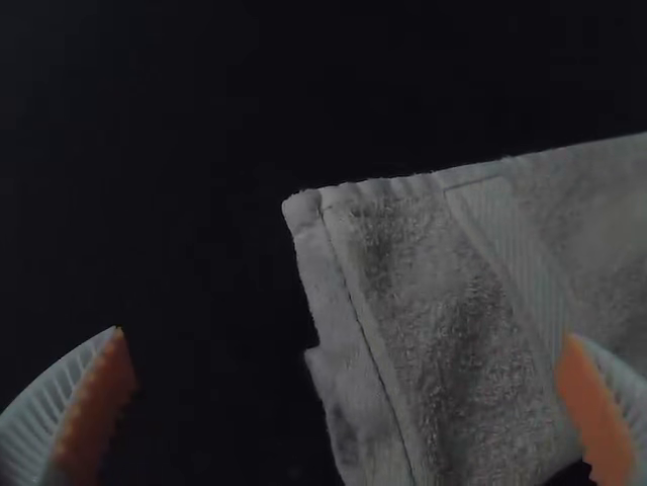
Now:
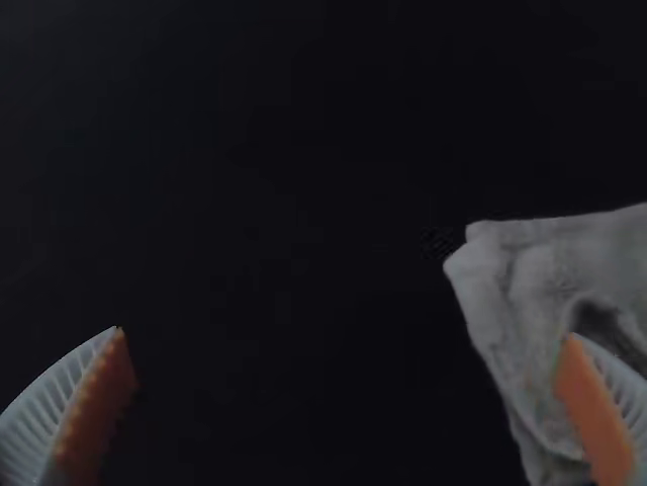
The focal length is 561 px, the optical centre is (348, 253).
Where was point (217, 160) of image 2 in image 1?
[113, 96]
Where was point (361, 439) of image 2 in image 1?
[264, 417]
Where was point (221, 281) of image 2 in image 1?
[109, 234]
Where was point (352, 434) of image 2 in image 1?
[254, 411]
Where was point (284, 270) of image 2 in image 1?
[177, 218]
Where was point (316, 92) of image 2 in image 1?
[227, 15]
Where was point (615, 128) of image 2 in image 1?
[573, 55]
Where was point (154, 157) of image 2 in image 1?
[49, 98]
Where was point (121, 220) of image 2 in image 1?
[12, 170]
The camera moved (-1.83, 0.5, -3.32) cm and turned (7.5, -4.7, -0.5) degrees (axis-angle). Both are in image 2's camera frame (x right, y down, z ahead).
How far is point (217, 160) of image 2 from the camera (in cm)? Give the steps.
In image 1: (113, 96)
Lens distortion: too large to triangulate
Depth by eye ≈ 24.5 cm
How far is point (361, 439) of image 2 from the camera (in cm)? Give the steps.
In image 1: (264, 417)
Lens distortion: too large to triangulate
Depth by eye ≈ 19.5 cm
